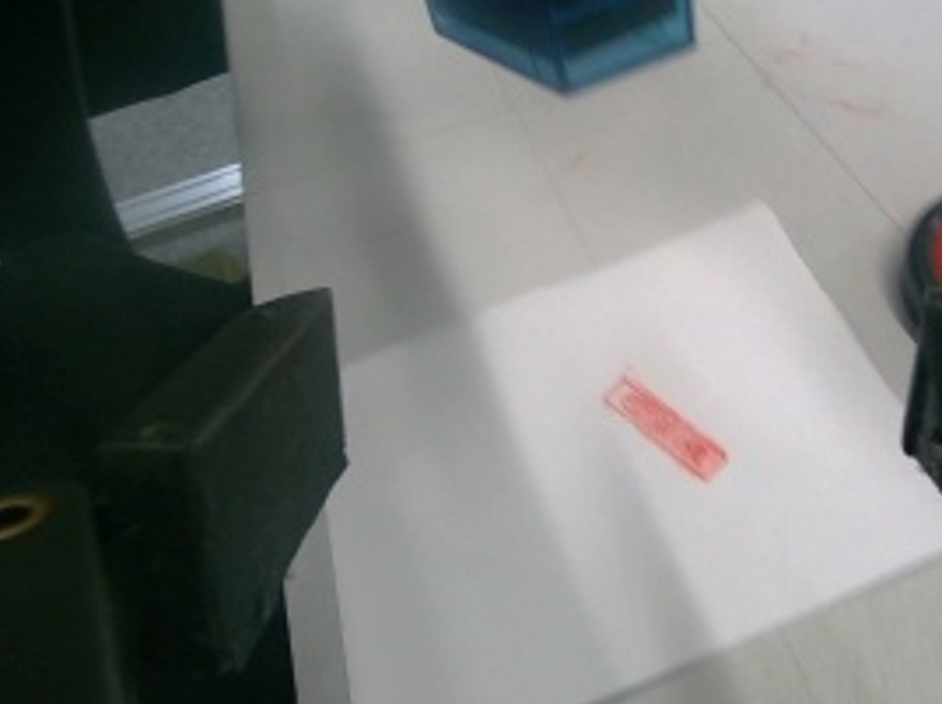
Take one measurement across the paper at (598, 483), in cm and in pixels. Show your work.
Real size ≈ 14.9 cm
Edge pixels: (339, 585), (878, 374)
Apparent size = √((878 - 339)² + (585 - 374)²) = 579 px
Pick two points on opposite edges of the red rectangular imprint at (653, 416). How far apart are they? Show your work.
Real size ≈ 3.6 cm
Edge pixels: (614, 385), (720, 471)
Apparent size = √((720 - 614)² + (471 - 385)²) = 136 px
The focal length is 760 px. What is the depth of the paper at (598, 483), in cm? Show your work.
Distance from the camera = focal length × real size / apparent size = 760 × 14.9 / 579 = 19.6 cm
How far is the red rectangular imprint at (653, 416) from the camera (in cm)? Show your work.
Distance from the camera = focal length × real size / apparent size = 760 × 3.6 / 136 = 20.1 cm
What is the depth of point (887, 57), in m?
0.284
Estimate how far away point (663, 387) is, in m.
0.208
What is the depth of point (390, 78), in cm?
31.2
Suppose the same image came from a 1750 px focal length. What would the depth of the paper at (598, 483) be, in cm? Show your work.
Distance from the camera = focal length × real size / apparent size = 1750 × 14.9 / 579 = 45.0 cm
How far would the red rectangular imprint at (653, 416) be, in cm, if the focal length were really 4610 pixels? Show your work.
Distance from the camera = focal length × real size / apparent size = 4610 × 3.6 / 136 = 122.0 cm
